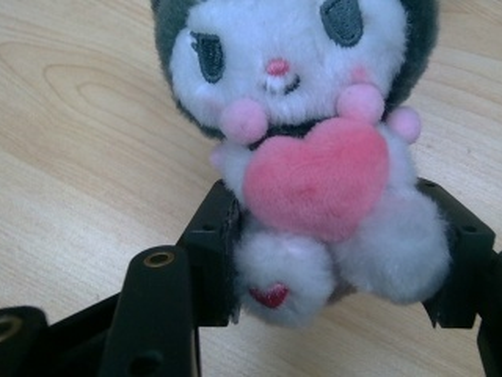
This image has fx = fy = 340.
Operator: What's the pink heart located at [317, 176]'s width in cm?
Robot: About 2.8 centimeters.
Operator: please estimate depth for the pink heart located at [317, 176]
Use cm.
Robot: About 6.9 centimeters.
